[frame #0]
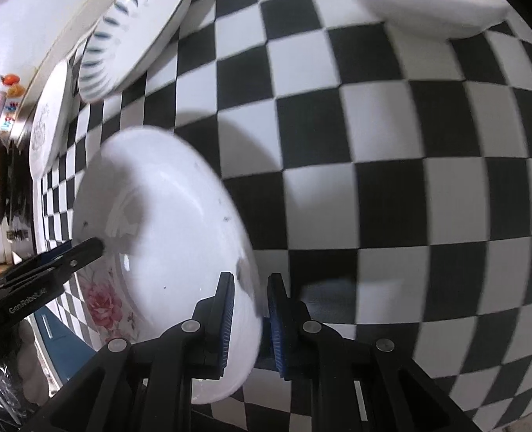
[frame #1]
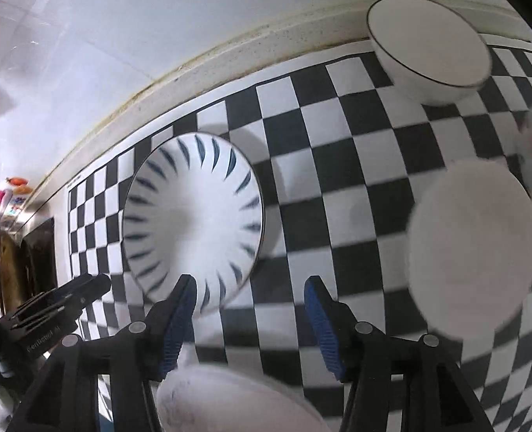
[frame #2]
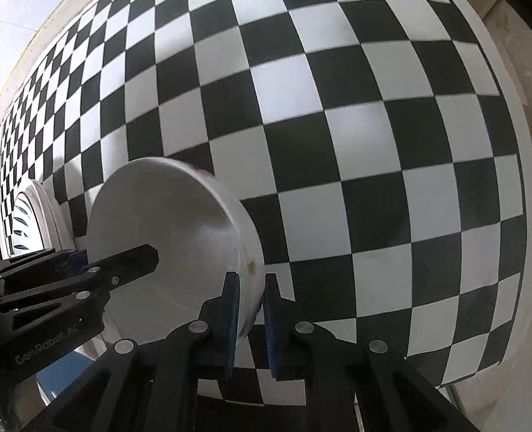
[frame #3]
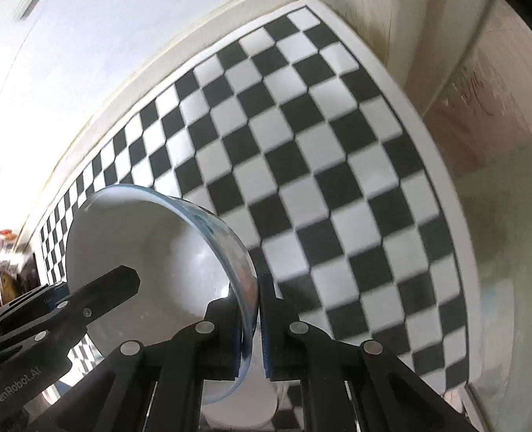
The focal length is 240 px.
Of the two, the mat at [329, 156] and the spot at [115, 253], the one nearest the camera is the spot at [115, 253].
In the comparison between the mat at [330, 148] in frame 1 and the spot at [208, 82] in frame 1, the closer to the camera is the mat at [330, 148] in frame 1.
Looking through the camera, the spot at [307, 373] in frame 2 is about 6.2 cm away.
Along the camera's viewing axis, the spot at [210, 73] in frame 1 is 25.1 cm out.
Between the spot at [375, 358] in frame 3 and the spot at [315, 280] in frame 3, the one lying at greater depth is the spot at [315, 280] in frame 3.
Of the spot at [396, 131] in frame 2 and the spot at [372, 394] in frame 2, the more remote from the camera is the spot at [396, 131] in frame 2.
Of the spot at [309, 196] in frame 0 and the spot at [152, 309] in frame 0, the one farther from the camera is the spot at [152, 309] in frame 0.
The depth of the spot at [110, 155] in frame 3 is 35.1 cm.
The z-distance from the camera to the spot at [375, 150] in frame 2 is 15.0 cm.
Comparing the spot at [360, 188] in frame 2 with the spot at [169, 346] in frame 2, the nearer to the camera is the spot at [169, 346] in frame 2.
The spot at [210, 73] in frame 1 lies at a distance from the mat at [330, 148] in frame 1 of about 17.0 cm.
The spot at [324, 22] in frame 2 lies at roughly 14.3 cm from the camera.
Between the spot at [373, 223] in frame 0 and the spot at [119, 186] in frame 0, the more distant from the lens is the spot at [119, 186] in frame 0.
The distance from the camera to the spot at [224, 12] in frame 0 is 14.7 cm.
